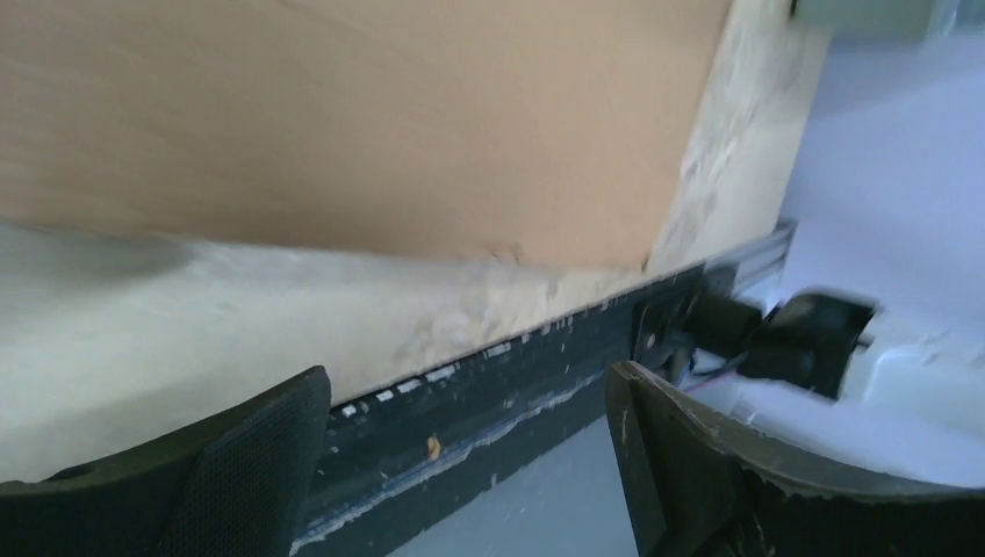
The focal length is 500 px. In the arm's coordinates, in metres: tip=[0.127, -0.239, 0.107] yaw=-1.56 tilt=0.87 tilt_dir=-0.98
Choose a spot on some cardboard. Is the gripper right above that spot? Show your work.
Cardboard: pixel (422, 128)
Where the gripper would land: (319, 274)
Gap right in the picture ≈ 0.010 m
Gap up in the picture ≈ 0.065 m
Picture right, in the arm's axes = (cos(yaw), sin(yaw)) = (cos(-1.56), sin(-1.56)) = (0.011, -1.000)
Picture up, in the arm's axes = (-sin(yaw), cos(yaw)) = (1.000, 0.011)
Move = gap right × picture right + gap up × picture up = 0.010 × (0.011, -1.000) + 0.065 × (1.000, 0.011) = (0.065, -0.009) m
Goal = tip + move = (0.127, -0.239) + (0.065, -0.009) = (0.192, -0.248) m
Length of the move = √(0.065² + (-0.009)²) = 0.066 m
Lined up (within 0.02 m)? 0.066 ≥ 0.02, so no
